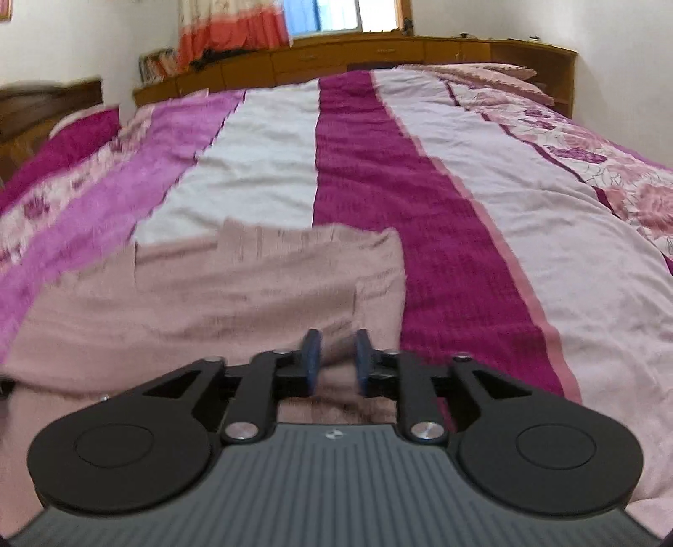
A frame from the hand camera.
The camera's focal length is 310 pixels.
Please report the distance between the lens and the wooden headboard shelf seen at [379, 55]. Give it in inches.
74.5 inches
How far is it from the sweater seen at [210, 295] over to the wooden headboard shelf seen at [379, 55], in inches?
89.8 inches
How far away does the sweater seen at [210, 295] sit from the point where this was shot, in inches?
10.2 inches
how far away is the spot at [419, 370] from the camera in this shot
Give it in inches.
3.3 inches
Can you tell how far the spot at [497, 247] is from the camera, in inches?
10.2 inches
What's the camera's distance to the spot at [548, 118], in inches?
23.7 inches
